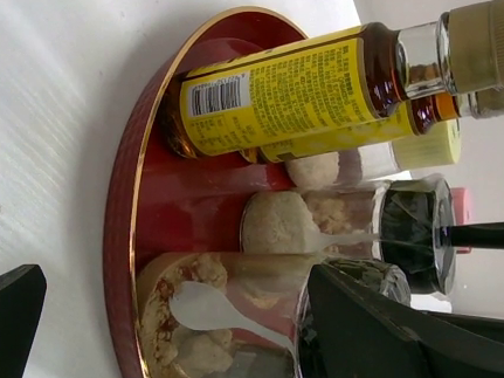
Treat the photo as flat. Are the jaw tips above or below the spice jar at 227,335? The jaw tips appear above the spice jar at 227,335 in the photo.
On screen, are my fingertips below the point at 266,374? No.
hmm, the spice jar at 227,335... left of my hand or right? To bring the tool in line with the spice jar at 227,335, nudge it right.
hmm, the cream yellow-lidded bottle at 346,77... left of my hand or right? To bring the tool in line with the cream yellow-lidded bottle at 346,77, nudge it right.
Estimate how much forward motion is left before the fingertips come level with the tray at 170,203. The forward offset of the tray at 170,203 from the gripper's fingertips along the gripper's axis is 7.6cm.
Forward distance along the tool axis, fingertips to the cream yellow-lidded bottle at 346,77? Moving straight along its axis, the tool tip reaches the level of the cream yellow-lidded bottle at 346,77 after 6.7cm.
